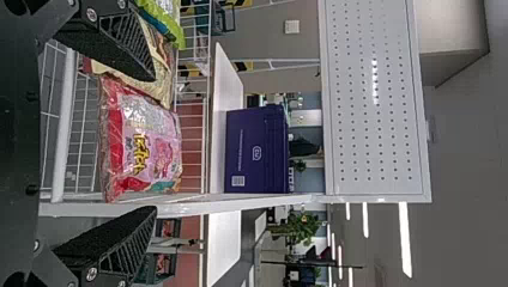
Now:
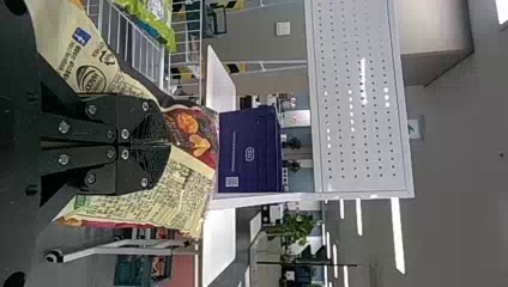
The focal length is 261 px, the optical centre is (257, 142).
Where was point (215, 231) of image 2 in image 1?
[220, 231]
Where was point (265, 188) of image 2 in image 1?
[271, 188]
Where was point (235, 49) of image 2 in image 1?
[243, 48]
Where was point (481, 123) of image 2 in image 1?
[495, 126]
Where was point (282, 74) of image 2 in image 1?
[290, 73]
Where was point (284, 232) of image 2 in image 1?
[289, 232]
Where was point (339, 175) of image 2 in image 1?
[352, 177]
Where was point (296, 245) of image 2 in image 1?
[301, 245]
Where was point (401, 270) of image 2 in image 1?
[408, 274]
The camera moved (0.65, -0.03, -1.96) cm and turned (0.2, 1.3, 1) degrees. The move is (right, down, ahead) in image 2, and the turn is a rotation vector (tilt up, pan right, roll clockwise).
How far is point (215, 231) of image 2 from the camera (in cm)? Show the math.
Same point in image 1: (220, 231)
Lens distortion: small
With the camera's turn undone = (220, 231) rotated by (-0.2, -1.3, -1) degrees = (215, 233)
Shift in y = 233 - 231 = 2 px, too small to triangulate
Depth ≈ 135.2 cm
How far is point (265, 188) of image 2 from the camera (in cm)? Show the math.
Same point in image 1: (271, 188)
Lens distortion: small
With the camera's turn undone = (271, 188) rotated by (-0.2, -1.3, -1) degrees = (266, 189)
Shift in x = 266 - 265 = 1 px, too small to triangulate
Depth ≈ 133.4 cm
